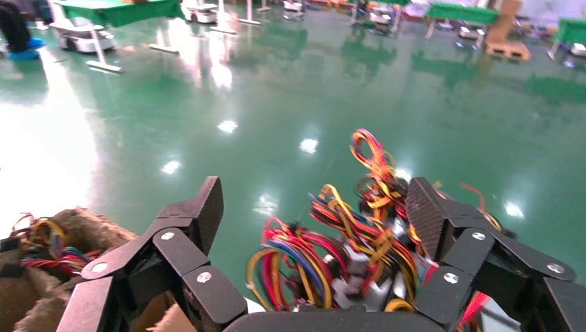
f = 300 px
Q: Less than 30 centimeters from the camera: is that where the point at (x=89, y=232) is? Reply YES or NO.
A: NO
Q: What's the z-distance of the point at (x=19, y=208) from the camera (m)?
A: It's 0.769 meters away.
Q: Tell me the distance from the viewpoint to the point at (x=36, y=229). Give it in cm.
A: 41.5 centimeters.
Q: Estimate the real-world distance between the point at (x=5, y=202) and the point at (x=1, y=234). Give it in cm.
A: 12.2 centimeters or so.
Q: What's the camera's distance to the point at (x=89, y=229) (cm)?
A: The point at (x=89, y=229) sits about 45.6 centimeters away.
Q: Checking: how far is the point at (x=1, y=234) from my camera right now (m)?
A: That's 0.704 meters.
